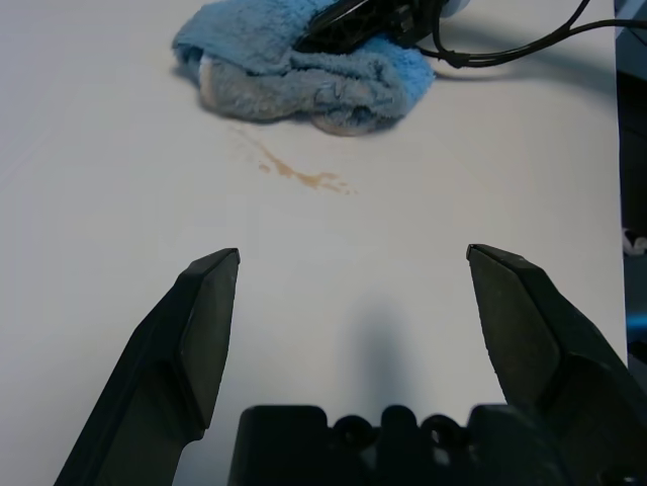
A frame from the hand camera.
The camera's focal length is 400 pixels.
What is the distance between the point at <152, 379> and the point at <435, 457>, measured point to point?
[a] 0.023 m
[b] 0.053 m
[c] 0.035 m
b

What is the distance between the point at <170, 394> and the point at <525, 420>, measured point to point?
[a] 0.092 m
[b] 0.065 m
b

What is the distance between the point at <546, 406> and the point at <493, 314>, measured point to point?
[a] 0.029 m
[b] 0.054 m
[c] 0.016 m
a

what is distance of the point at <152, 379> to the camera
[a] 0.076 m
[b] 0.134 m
a

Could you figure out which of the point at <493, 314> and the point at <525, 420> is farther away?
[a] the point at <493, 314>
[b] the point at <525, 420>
a

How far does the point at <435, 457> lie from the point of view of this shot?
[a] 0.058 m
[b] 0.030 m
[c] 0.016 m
a

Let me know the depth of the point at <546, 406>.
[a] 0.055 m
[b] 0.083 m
b

